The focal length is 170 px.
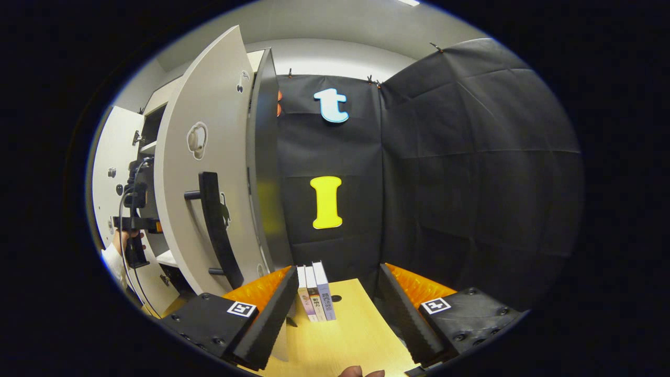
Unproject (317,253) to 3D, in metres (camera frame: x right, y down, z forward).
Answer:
(-0.112, 0.408, 0.935)

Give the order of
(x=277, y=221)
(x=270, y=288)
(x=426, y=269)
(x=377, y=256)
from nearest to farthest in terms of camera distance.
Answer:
1. (x=270, y=288)
2. (x=277, y=221)
3. (x=426, y=269)
4. (x=377, y=256)

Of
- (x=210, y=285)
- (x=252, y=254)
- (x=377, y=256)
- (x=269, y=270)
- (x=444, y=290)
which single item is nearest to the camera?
(x=444, y=290)

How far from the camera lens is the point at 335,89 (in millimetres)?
890

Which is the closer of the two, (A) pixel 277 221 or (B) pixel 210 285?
(B) pixel 210 285

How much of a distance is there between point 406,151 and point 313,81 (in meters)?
0.776

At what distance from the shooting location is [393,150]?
906mm

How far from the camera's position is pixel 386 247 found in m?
1.006

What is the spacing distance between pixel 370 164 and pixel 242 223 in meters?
0.843

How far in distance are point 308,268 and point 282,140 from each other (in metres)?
0.723

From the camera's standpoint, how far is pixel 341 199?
3.117 feet

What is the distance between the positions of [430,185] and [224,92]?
81.5cm

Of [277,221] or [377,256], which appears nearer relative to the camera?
[277,221]

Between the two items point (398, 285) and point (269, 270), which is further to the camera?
point (269, 270)

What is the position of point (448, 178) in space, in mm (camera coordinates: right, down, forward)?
(477, -69, 597)

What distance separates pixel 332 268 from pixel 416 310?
102.2 centimetres

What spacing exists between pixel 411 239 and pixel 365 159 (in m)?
0.577

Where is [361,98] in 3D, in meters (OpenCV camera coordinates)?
(0.170, -0.710, 0.944)

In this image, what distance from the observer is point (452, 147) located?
1.825ft

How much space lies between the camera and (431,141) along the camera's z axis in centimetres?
65.7

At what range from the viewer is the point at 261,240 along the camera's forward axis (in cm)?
34.3

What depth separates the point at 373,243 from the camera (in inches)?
40.44

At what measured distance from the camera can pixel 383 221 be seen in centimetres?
102.8
